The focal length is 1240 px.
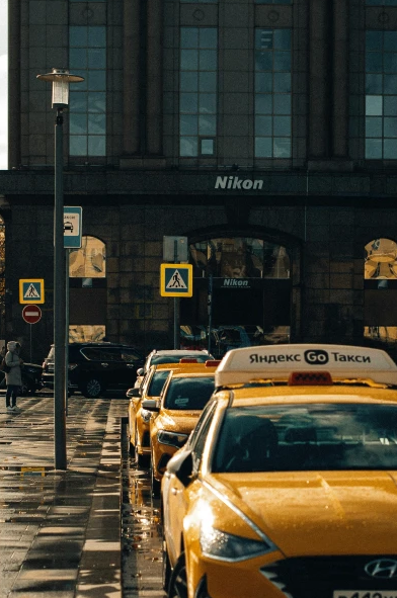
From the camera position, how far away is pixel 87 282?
48.0m

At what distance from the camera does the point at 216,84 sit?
1903 inches

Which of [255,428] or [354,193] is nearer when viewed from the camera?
[255,428]

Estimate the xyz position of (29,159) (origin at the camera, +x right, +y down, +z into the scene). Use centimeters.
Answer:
(-657, -545, 4850)

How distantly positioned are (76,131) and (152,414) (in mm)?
33442

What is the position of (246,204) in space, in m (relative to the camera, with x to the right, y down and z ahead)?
(1.85, -3.62, 47.59)

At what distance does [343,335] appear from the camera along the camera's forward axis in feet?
155

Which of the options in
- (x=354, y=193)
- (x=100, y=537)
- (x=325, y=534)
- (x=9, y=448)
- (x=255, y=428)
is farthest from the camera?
(x=354, y=193)

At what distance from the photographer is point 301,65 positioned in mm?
48331

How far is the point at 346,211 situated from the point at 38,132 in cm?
1233

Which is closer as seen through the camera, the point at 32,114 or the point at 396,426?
the point at 396,426

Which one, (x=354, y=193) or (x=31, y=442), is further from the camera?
(x=354, y=193)

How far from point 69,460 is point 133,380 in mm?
22494

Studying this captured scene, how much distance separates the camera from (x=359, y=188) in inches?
1846

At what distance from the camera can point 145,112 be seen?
47956 millimetres

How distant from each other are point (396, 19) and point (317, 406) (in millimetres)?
43355

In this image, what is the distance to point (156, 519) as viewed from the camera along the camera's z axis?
479 inches

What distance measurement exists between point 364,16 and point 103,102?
1075 centimetres

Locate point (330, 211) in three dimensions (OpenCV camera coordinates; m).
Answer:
(5.06, -3.33, 47.38)

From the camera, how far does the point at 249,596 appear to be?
18.8ft

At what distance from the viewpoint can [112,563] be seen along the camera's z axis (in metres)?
9.16

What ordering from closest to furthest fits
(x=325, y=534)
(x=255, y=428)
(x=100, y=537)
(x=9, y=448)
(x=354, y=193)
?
(x=325, y=534)
(x=255, y=428)
(x=100, y=537)
(x=9, y=448)
(x=354, y=193)

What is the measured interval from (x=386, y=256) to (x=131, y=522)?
37.2 metres
